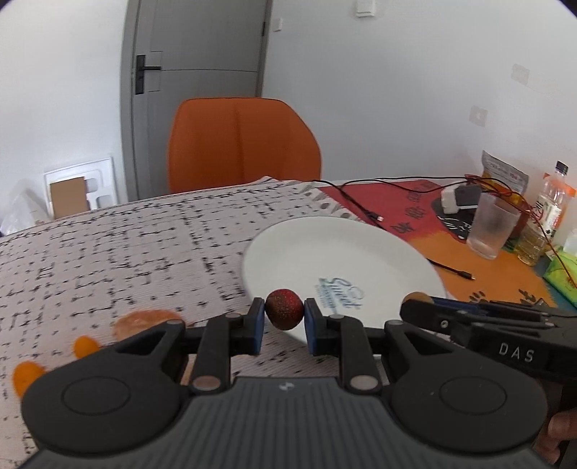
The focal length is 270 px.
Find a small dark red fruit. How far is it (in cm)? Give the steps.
Pixel: (284, 308)
Opposite edges: (275, 290), (294, 327)
Apparent size = sqrt((294 - 275)^2 + (327 - 290)^2) = 42 px
Physical size: about 2.4 cm
Depth = focal length * physical size / apparent size = 270 * 2.4 / 42 = 15.4 cm
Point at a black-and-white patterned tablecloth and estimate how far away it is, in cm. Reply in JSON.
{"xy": [126, 245], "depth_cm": 29.4}
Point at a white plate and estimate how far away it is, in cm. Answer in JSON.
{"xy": [361, 253], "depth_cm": 31.8}
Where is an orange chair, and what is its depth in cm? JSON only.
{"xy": [243, 144], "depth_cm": 74.4}
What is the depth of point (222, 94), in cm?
143.2
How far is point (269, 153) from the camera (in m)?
0.78
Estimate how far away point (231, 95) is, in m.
1.46
